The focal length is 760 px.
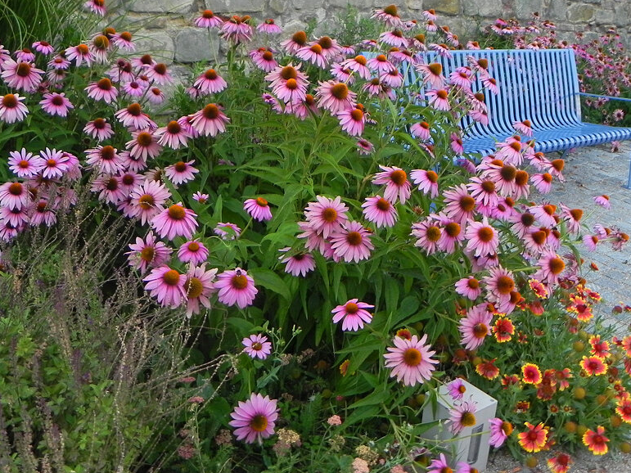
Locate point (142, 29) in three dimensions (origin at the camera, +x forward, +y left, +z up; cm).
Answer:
(424, 97, 117)

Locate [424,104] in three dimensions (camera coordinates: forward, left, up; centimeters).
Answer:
(350, -50, 61)

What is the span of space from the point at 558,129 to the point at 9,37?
3.89 metres

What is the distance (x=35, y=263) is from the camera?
2.15 m

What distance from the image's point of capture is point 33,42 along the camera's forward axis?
291cm

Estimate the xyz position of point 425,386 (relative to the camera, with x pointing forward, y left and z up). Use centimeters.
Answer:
(218, -32, -43)

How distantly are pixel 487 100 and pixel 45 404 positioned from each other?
166 inches

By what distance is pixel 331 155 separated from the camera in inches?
92.1

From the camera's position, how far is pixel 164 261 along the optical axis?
2.02 m

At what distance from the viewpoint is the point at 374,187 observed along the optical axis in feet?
8.22

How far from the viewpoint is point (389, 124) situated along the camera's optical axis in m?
2.63

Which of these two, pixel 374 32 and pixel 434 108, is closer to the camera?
pixel 434 108

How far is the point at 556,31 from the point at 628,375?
518cm

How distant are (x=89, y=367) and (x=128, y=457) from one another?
0.27 m

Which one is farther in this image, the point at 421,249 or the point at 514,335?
the point at 514,335

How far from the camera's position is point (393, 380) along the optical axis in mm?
2223

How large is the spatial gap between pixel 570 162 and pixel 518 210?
13.7 feet

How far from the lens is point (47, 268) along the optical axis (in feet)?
7.09

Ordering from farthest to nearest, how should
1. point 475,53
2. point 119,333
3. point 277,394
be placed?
point 475,53
point 277,394
point 119,333

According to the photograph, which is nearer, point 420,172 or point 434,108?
point 420,172

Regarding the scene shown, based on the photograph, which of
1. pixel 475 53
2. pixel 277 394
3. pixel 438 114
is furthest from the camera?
pixel 475 53

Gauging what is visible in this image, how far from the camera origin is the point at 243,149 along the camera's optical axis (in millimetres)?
2646

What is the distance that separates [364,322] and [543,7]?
5713 millimetres
